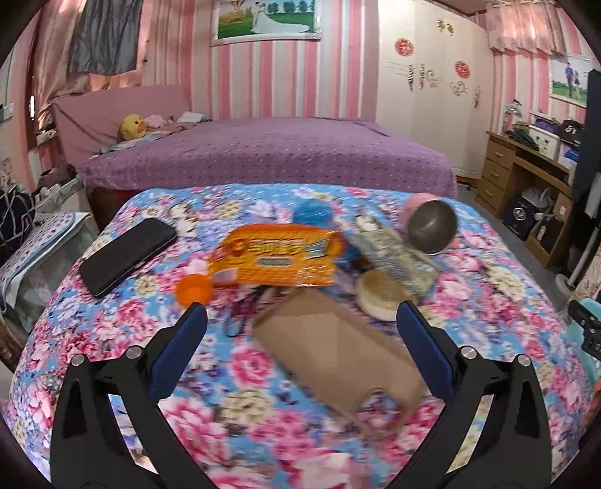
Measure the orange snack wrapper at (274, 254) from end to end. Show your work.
True size ≈ 13.2 cm
Endpoints: (212, 254), (339, 256)
Size in the image = √((339 - 212)² + (256 - 254)²) = 127 px
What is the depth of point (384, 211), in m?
0.355
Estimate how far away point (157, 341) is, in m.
0.071
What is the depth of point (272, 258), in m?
0.215
